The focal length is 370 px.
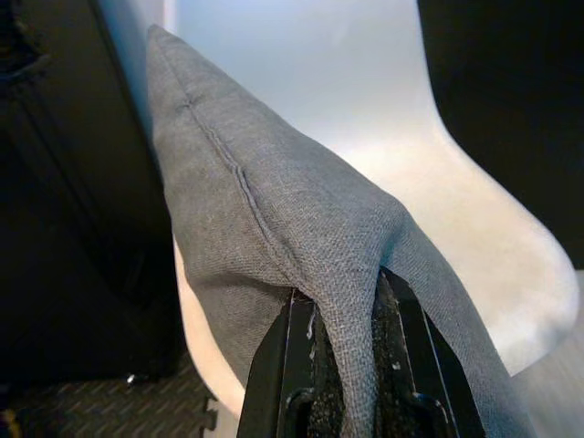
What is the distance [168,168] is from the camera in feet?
0.726

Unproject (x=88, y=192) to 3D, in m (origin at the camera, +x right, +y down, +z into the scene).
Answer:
(-0.283, -0.038, 0.517)

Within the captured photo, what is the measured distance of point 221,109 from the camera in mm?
205

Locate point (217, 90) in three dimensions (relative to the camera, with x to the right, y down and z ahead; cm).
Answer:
(-4.6, -7.7, 22.4)

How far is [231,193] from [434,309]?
0.274 feet

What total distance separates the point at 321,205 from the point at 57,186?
0.447 meters

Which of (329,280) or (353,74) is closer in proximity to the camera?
(329,280)

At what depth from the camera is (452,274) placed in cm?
14.7

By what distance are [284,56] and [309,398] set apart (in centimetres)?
50.7

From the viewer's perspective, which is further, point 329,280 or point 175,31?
point 175,31

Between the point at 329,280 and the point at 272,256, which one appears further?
the point at 272,256

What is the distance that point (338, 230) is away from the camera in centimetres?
9.9

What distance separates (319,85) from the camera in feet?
1.749

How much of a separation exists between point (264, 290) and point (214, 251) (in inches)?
1.37

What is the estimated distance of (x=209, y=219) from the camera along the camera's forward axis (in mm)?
158

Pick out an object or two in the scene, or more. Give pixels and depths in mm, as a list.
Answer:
- pillow [265,210]: 121 mm

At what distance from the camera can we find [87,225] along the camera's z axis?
0.511 meters

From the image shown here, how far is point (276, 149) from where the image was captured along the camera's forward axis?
0.155 meters
